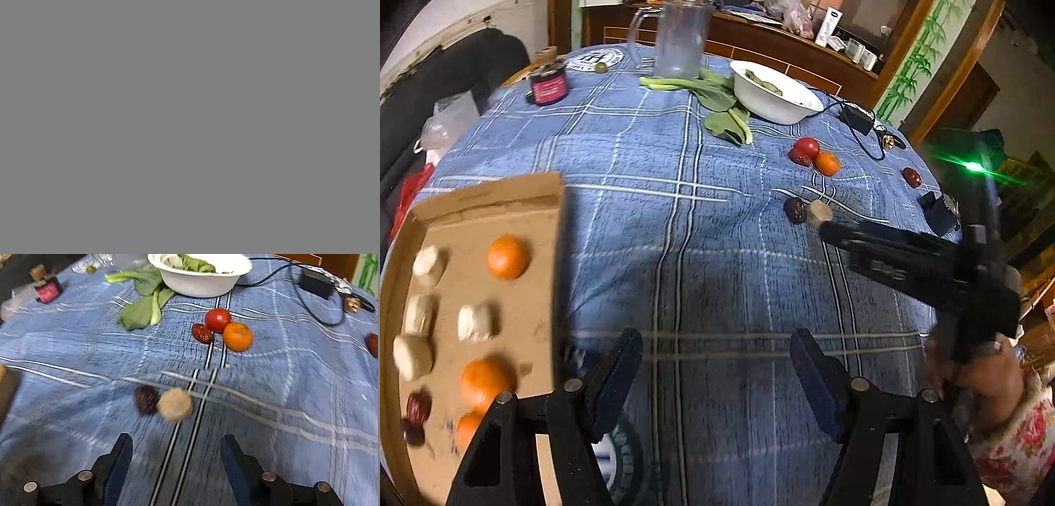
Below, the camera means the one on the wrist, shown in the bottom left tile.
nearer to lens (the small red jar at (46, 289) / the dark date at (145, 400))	the dark date
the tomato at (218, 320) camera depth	0.205 m
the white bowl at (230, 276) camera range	0.206 m
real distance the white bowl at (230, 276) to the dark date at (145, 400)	0.177 m
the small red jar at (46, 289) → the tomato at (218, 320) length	0.375 m
